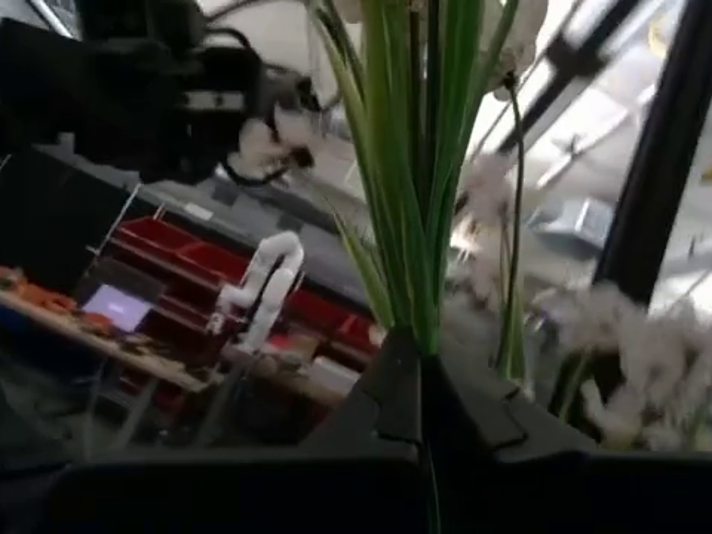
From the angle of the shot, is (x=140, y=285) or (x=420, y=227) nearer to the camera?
(x=420, y=227)

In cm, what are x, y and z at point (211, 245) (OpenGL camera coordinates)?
(-94.4, 14.0, -321.4)

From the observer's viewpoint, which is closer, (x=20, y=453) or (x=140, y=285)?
(x=20, y=453)

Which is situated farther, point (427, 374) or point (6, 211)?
point (6, 211)

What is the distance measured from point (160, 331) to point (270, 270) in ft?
2.875

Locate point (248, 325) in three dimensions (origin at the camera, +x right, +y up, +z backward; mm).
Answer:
(-515, -284, -2350)

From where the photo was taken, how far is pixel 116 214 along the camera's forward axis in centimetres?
334.2

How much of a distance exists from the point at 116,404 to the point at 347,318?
1.558 meters

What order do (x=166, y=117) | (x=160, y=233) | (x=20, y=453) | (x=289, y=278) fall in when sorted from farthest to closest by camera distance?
1. (x=160, y=233)
2. (x=289, y=278)
3. (x=20, y=453)
4. (x=166, y=117)

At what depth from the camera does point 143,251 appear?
10.206 ft

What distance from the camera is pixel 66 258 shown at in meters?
3.209

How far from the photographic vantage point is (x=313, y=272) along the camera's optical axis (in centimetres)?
361.3

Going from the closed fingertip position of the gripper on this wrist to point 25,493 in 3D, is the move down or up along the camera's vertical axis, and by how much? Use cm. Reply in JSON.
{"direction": "down", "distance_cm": 12.5}

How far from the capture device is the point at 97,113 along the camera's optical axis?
10.61 inches

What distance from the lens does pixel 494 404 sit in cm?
6.9

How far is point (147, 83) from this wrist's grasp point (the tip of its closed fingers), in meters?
0.245

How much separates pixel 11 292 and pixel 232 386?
3.754 feet

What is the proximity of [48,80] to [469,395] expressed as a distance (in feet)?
0.932

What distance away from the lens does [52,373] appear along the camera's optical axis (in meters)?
2.681

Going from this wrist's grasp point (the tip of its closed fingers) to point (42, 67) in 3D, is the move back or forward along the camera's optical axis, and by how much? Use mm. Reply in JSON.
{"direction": "forward", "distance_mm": 149}

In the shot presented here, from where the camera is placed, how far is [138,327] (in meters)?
2.764

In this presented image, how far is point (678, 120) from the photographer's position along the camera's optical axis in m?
0.379

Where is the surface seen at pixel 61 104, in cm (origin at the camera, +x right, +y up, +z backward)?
(-15.8, 8.7, -26.7)

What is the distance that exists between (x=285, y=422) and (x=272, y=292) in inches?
27.04

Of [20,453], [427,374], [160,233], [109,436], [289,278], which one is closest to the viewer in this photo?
[427,374]

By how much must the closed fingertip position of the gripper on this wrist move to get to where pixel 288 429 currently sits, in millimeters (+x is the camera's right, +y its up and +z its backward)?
(-357, -808, -2348)
